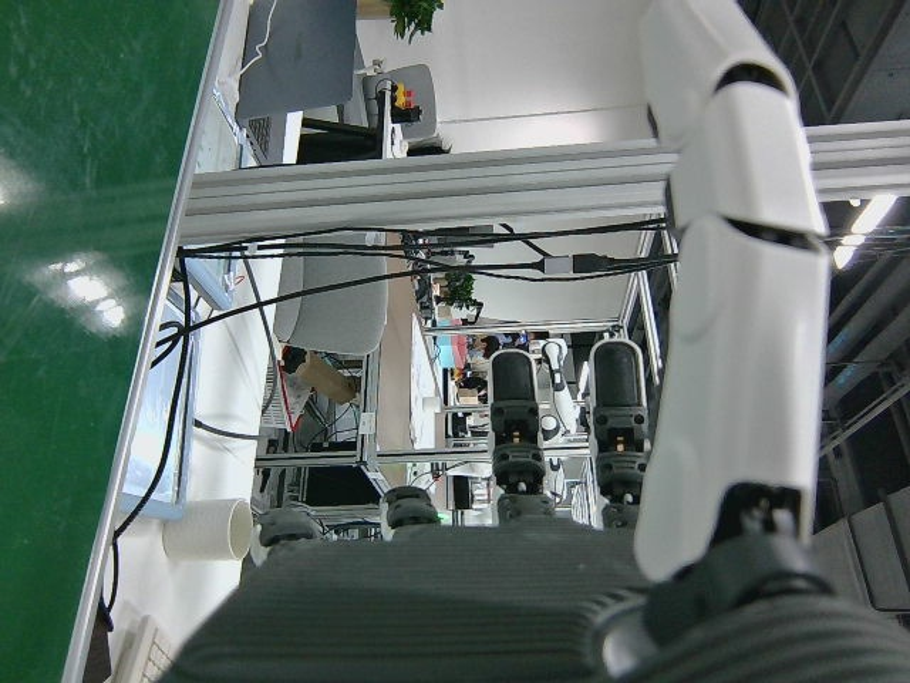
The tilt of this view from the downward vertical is 89°.
